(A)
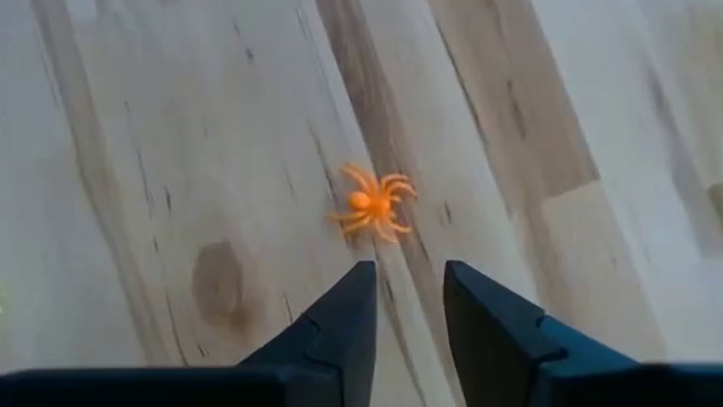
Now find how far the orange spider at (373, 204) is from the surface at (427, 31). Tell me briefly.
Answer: 7.5 centimetres
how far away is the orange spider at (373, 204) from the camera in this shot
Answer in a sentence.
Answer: It's 15.7 centimetres away.
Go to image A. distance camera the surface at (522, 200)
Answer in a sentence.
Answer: I'd estimate 16.5 centimetres.
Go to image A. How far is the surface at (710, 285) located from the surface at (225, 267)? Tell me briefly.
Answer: 19.2 centimetres
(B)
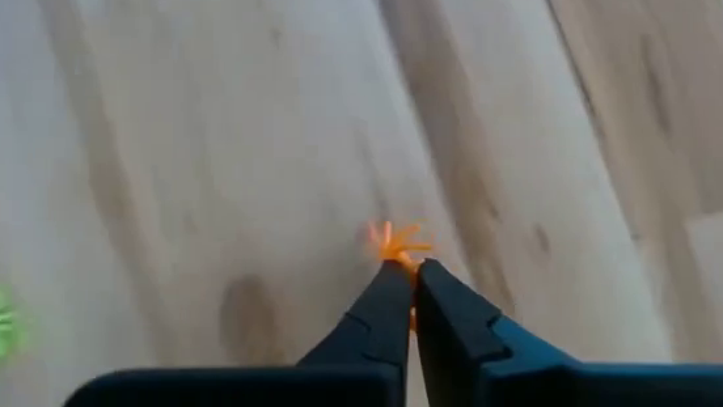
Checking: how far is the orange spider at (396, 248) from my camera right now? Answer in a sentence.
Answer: It's about 12.0 centimetres away.
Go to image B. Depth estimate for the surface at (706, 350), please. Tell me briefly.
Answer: Maybe 10.8 centimetres.
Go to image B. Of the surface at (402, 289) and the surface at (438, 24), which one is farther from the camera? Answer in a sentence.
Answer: The surface at (438, 24) sits farther back.
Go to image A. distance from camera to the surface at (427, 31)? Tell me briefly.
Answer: 17.1 centimetres, roughly.
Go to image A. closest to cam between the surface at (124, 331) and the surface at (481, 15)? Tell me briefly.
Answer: Should be the surface at (124, 331).
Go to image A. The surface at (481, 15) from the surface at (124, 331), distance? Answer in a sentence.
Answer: I'd say 18.0 centimetres.
